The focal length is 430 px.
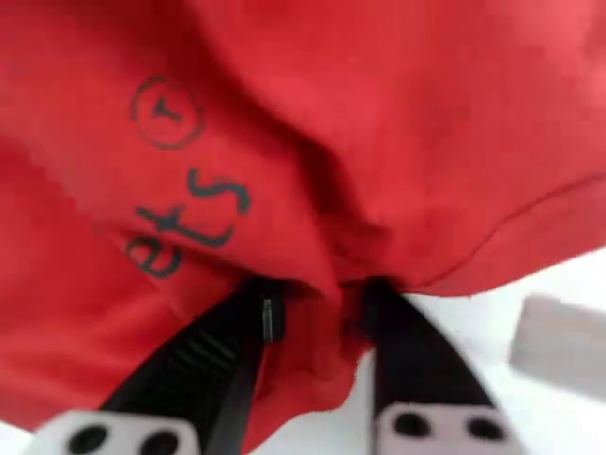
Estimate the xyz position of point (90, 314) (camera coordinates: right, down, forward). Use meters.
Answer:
(-0.065, 0.026, 0.131)

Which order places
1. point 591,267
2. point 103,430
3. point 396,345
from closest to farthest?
1. point 103,430
2. point 396,345
3. point 591,267

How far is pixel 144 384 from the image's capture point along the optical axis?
8.7 cm

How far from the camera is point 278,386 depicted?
0.139 meters

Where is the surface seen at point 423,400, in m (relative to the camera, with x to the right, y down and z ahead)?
(0.023, 0.033, 0.081)

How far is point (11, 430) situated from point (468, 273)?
0.162 metres

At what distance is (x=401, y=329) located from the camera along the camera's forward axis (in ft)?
0.340

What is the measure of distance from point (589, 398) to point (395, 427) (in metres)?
0.108

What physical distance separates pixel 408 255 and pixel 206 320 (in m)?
0.057

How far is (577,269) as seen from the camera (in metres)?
0.128

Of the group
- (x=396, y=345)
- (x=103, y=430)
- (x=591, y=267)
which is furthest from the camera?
(x=591, y=267)

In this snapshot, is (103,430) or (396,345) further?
(396,345)

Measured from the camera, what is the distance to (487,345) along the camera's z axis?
136mm

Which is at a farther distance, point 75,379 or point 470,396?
point 75,379

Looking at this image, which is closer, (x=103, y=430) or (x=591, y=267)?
(x=103, y=430)

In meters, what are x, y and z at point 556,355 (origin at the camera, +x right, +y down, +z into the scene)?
(0.081, 0.041, 0.137)

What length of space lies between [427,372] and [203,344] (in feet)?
0.164

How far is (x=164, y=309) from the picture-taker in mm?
130

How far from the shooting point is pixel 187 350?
0.097 m

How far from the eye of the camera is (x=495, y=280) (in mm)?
125

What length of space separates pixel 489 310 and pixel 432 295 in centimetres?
2.0

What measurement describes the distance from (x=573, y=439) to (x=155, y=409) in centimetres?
14.5

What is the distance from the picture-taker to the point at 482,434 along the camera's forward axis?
2.89 inches
